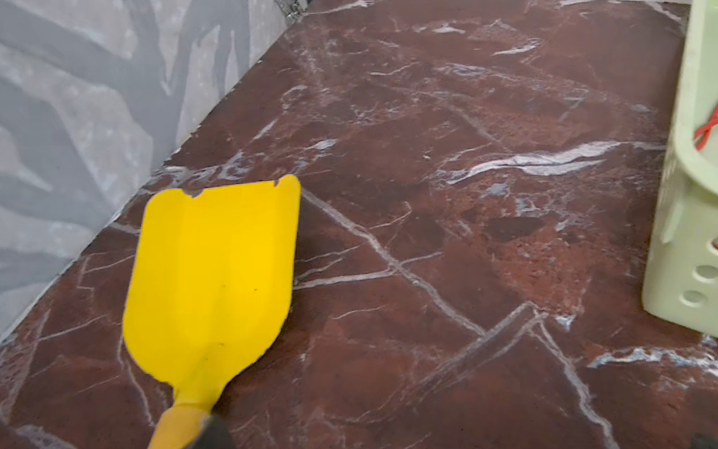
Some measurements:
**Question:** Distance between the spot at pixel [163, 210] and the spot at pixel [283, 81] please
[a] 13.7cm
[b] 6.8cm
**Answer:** [a] 13.7cm

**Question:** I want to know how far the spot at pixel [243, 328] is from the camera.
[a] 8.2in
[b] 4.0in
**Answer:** [a] 8.2in

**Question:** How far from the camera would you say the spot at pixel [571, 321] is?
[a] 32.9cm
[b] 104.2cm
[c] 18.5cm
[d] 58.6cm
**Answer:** [c] 18.5cm

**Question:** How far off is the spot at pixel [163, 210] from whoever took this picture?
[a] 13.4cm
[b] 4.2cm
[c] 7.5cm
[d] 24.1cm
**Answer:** [d] 24.1cm

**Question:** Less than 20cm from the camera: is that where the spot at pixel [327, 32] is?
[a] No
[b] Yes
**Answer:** [a] No

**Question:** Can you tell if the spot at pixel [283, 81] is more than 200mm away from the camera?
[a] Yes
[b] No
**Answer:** [a] Yes

